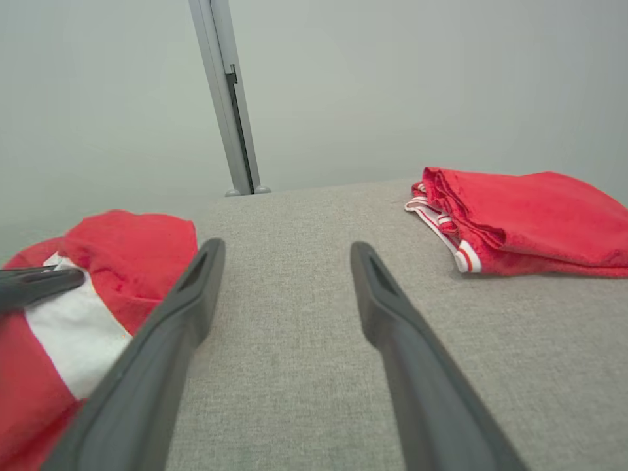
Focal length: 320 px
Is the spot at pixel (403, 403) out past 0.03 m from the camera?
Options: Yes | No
Yes
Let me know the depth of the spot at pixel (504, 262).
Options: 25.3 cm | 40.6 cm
25.3 cm
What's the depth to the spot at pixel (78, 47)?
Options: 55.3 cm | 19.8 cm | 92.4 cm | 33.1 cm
55.3 cm
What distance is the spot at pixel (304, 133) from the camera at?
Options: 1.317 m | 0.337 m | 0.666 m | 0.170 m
0.666 m
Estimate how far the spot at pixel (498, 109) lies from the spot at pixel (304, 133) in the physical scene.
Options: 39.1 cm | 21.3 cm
39.1 cm
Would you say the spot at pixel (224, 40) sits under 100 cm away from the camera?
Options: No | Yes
Yes
